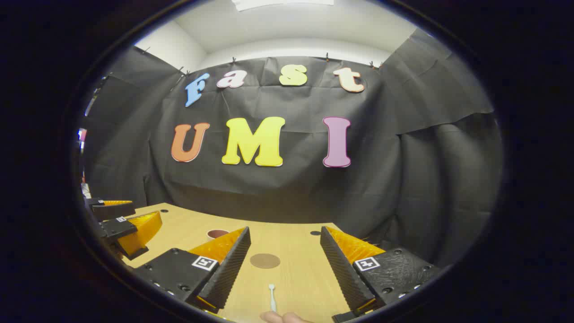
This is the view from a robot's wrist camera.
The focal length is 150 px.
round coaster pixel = (265, 260)
